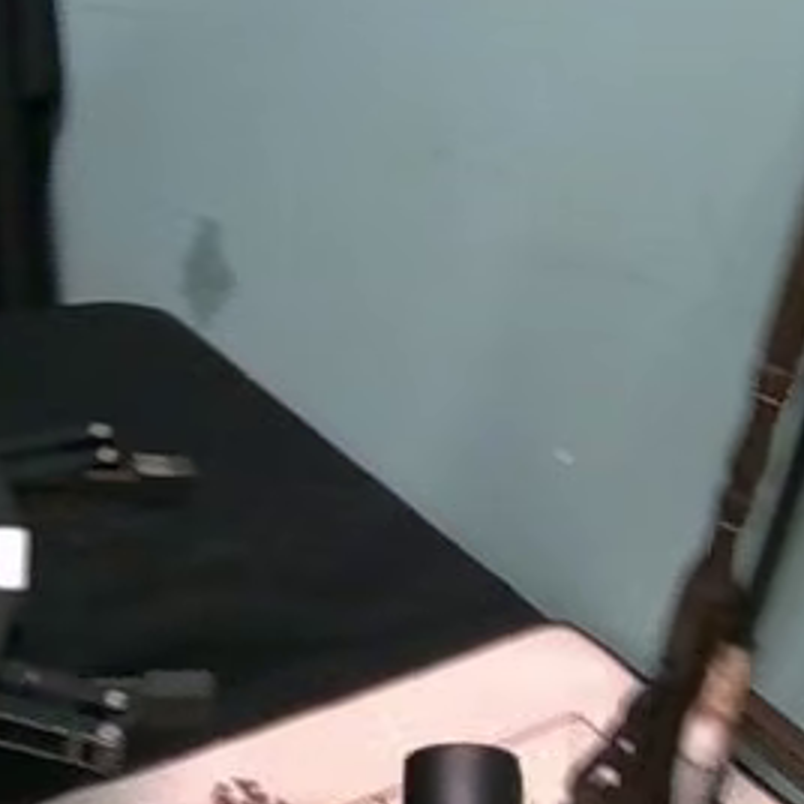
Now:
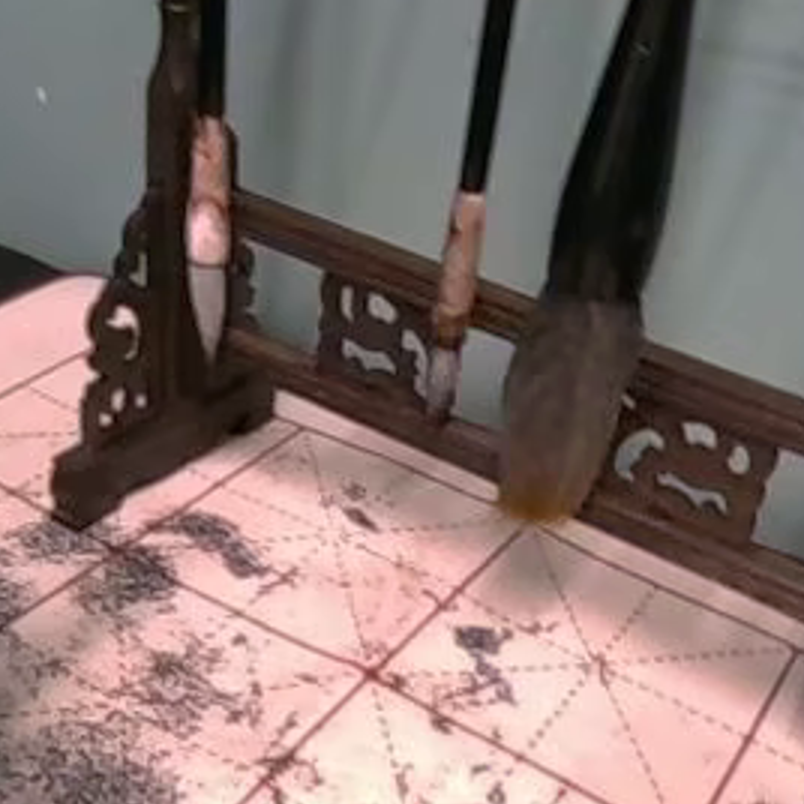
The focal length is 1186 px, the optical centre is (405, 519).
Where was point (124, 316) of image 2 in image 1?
[606, 774]
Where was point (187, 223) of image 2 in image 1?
[688, 721]
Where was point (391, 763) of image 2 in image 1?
out of view
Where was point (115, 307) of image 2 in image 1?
[598, 765]
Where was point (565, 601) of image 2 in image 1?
out of view
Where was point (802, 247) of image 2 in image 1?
out of view
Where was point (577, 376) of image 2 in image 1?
out of view
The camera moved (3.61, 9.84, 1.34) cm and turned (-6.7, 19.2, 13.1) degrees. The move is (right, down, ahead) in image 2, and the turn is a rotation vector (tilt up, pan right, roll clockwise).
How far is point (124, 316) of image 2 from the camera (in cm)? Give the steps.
In image 1: (606, 774)
Lens distortion: small
Corrected for the turn = (606, 774) rotated by (6.7, -19.2, -13.1) degrees = (244, 625)
Disparity in y = 625 − 316 = 309 px
Pixels from centre = 625 − 519 = 106 px
Depth = (focal length × move down − pixels from centre × move ahead) ÷ disparity = (1186 × 9.84 − 106 × 1.34) ÷ 309 = (11670.24 − 142.04) ÷ 309 = 11528.2 ÷ 309 = 37.3 cm
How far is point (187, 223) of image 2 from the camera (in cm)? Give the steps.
In image 1: (688, 721)
Lens distortion: small
Corrected for the turn = (688, 721) rotated by (6.7, -19.2, -13.1) degrees = (308, 555)
Disparity in y = 555 − 223 = 332 px
Pixels from centre = 555 − 519 = 36 px
Depth = (focal length × move down − pixels from centre × move ahead) ÷ disparity = (1186 × 9.84 − 36 × 1.34) ÷ 332 = (11670.24 − 48.24) ÷ 332 = 11622 ÷ 332 = 35.0 cm
